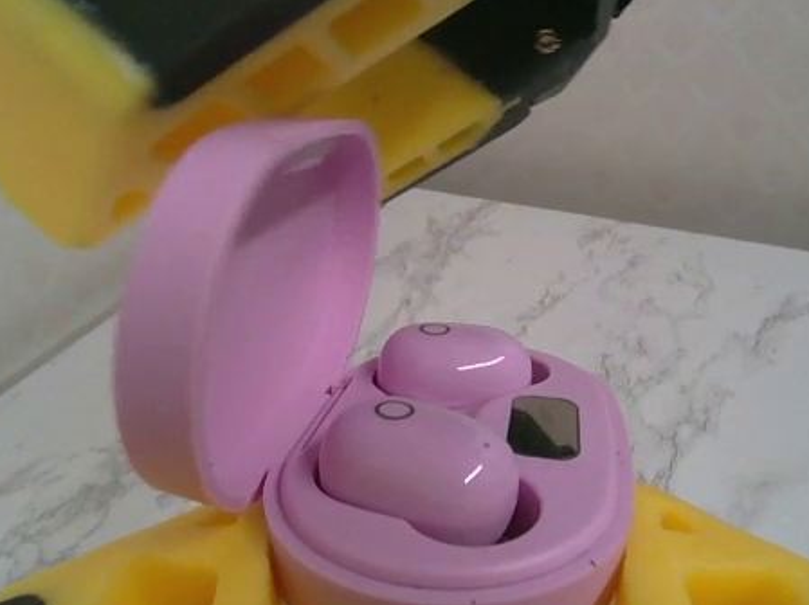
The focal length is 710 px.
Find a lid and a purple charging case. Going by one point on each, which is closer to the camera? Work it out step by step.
Lid: at (238, 305), depth ≈ 8.4 cm
Purple charging case: at (447, 602), depth ≈ 5.8 cm
Comparison: 5.8 < 8.4
Answer: purple charging case
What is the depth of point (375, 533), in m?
0.063
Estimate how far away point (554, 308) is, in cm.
56.8
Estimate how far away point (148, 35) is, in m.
0.062
